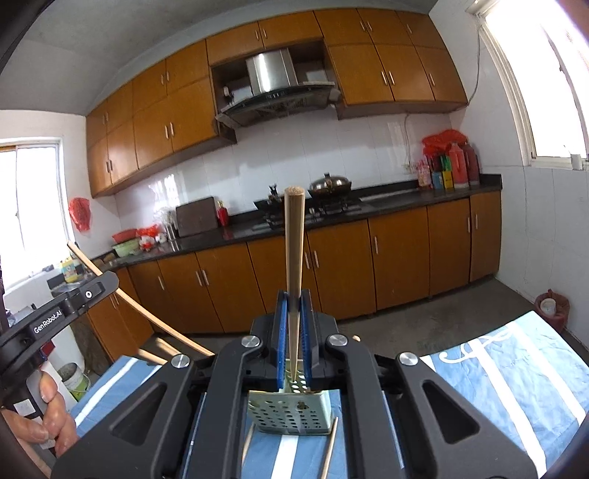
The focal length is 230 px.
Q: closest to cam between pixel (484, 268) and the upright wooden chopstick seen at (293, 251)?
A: The upright wooden chopstick seen at (293, 251).
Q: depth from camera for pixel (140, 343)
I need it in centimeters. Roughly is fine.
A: 146 cm.
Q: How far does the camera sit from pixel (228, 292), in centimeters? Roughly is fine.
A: 149 cm.
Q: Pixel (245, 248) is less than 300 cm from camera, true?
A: Yes.
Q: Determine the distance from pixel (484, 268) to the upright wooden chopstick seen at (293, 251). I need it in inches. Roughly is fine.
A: 76 in.
